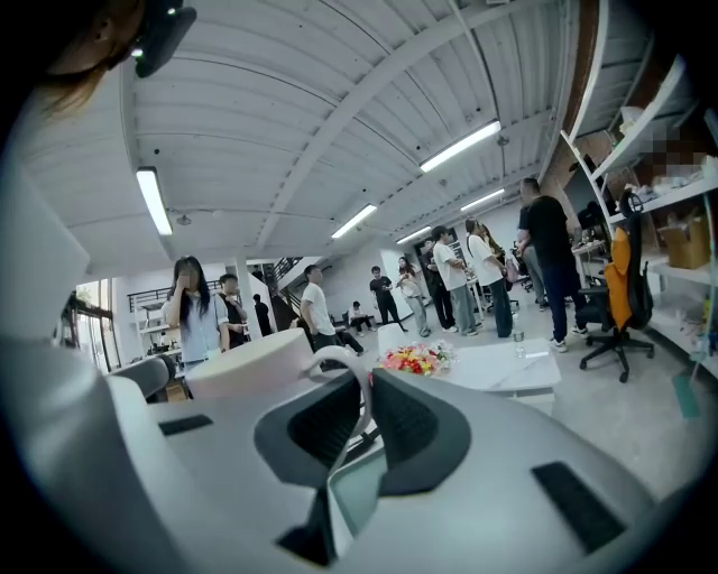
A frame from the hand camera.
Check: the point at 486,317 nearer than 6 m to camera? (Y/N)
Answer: Y.
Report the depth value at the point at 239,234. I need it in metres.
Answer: 2.96 m.
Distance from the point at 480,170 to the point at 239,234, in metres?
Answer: 5.42 m.
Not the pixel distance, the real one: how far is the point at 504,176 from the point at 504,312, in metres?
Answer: 4.00 m.
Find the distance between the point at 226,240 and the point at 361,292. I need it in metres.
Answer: 3.98 m.
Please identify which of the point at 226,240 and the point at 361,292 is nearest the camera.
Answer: The point at 226,240.
